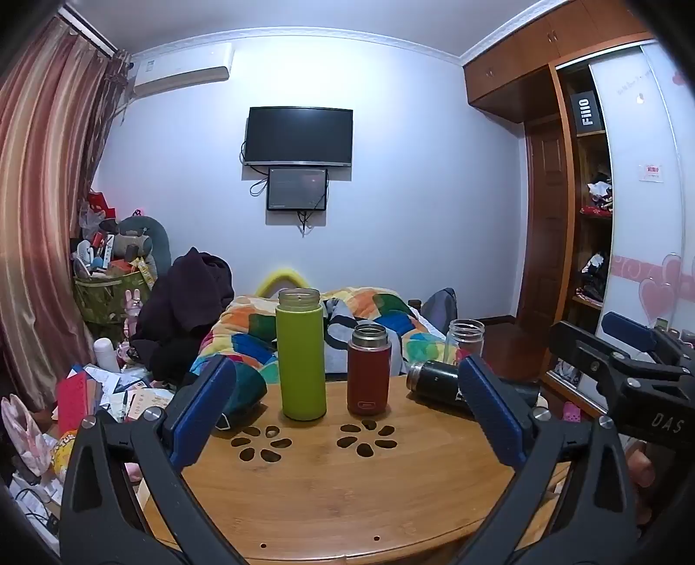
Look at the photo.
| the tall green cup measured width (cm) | 6.0 |
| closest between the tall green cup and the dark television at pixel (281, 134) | tall green cup |
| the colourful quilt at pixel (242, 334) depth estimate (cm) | 80.9 |
